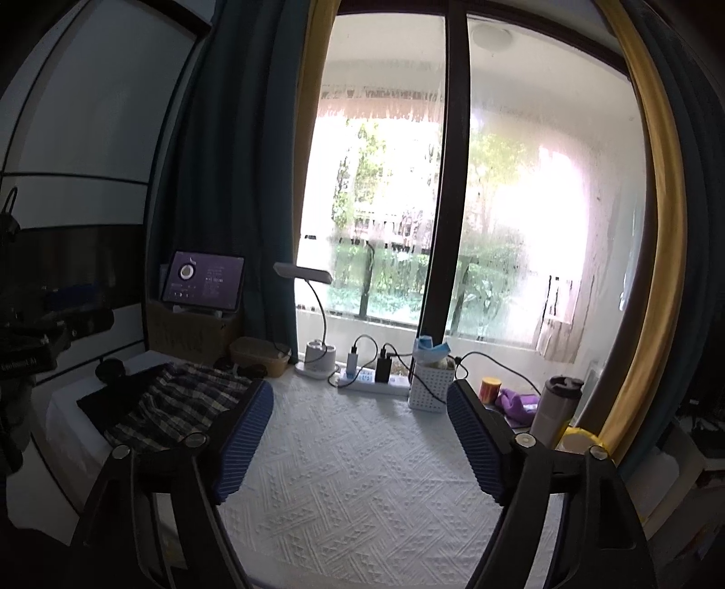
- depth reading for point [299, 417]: 554 millimetres
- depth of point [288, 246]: 673 millimetres
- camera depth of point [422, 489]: 385 millimetres
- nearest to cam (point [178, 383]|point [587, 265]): point [178, 383]
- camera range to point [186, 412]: 423 millimetres
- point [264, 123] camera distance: 579 millimetres
